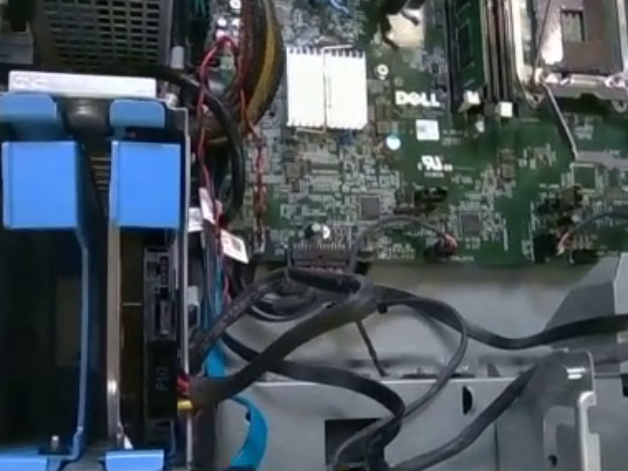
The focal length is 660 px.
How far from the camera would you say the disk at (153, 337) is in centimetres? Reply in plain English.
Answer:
I'd say 18.9 cm.
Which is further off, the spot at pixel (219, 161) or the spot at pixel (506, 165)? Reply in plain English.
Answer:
The spot at pixel (506, 165), by depth.
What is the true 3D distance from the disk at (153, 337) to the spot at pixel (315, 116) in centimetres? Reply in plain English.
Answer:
They're about 19.9 cm apart.
